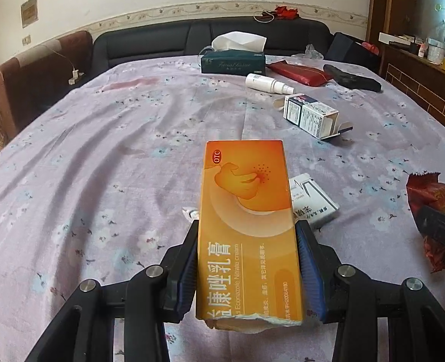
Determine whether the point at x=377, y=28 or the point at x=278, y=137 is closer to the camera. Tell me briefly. Pretty sure it's the point at x=278, y=137.
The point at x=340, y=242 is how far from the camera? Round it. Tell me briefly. Looks like 16 centimetres.
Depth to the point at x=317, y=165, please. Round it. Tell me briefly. 24 centimetres.
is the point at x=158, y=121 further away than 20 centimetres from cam Yes.
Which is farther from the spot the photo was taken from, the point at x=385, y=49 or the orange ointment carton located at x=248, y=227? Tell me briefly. The farther one is the point at x=385, y=49.
